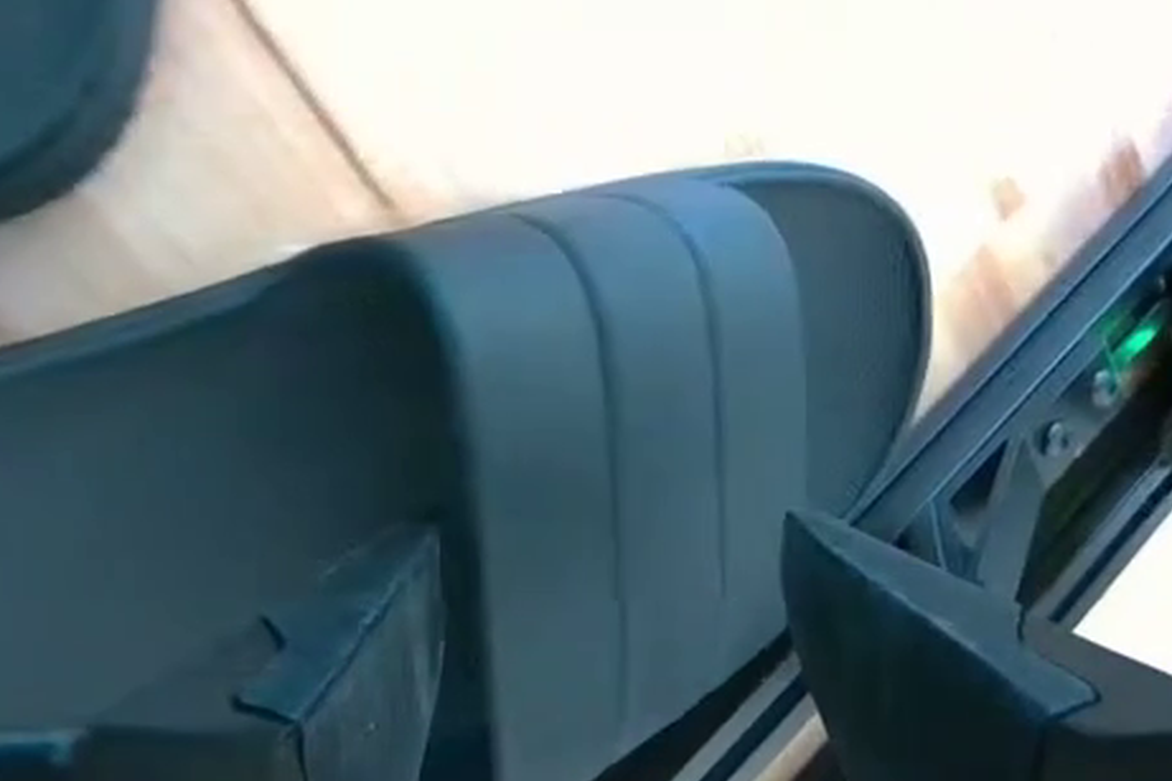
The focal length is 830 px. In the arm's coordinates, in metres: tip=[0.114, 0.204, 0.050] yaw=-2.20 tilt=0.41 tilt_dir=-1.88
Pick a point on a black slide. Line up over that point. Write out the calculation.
Black slide: pixel (558, 380)
Where the gripper would land: (597, 511)
Gap right in the picture ~ -0.006 m
Gap up in the picture ~ 0.020 m
Picture right, in the arm's axes = (cos(yaw), sin(yaw)) = (cos(-2.20), sin(-2.20)) = (-0.589, -0.808)
Picture up, in the arm's axes = (-sin(yaw), cos(yaw)) = (0.808, -0.589)
Move = gap right * picture right + gap up * picture up = -0.006 * (-0.589, -0.808) + 0.020 * (0.808, -0.589) = (0.020, -0.007) m
New position = tip + move = (0.114, 0.204) + (0.020, -0.007) = (0.134, 0.197) m
Distance to move = sqrt(0.020**2 + (-0.007)**2) = 0.021 m
Lined up already (within 0.02 m)? 0.021 >= 0.02, so no
